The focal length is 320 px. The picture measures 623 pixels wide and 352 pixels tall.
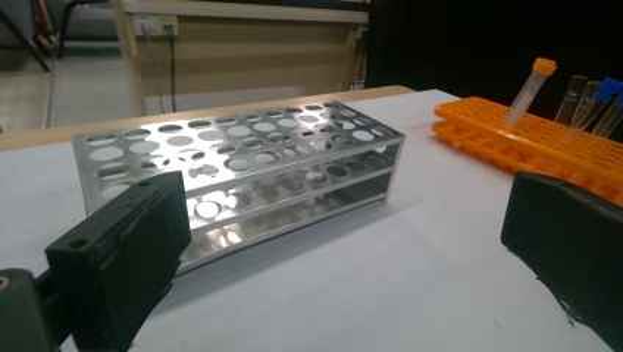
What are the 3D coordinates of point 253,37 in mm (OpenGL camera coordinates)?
(-288, 692, -1583)

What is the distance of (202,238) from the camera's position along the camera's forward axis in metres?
0.225

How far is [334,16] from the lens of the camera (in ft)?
5.170

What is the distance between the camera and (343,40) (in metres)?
1.851

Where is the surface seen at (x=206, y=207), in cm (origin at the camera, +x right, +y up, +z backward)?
(-6.9, -2.1, -21.1)

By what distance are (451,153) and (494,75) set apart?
3.191ft

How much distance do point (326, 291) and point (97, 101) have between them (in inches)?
101.14

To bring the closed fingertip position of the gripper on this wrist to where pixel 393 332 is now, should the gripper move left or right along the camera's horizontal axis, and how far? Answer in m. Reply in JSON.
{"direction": "right", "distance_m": 0.042}

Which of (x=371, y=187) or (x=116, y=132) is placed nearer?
(x=116, y=132)

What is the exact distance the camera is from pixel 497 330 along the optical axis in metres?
0.211

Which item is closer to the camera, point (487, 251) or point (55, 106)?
point (487, 251)

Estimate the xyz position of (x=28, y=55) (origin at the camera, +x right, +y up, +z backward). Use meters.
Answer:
(-2.697, 1.158, -3.024)

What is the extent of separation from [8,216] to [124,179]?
0.520ft

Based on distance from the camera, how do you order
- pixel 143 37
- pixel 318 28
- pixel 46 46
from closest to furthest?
pixel 143 37 → pixel 318 28 → pixel 46 46

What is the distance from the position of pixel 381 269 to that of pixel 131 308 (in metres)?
0.209

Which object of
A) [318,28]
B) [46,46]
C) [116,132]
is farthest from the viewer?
[46,46]

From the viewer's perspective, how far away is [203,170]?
20.7cm

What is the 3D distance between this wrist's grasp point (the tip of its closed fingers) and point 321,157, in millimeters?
128

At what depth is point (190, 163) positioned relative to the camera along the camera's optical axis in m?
0.214

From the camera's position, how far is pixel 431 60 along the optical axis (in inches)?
56.06

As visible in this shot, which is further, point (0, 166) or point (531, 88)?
point (531, 88)

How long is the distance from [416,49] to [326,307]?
1.508 meters

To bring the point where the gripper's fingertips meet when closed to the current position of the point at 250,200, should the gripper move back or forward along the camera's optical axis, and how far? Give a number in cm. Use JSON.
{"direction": "forward", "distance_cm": 11.3}

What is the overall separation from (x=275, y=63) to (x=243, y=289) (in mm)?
1654

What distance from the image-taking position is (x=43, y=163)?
333mm

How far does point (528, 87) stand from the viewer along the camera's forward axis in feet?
1.286

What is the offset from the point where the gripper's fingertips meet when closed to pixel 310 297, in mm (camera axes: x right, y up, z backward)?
(-10, -81, -107)
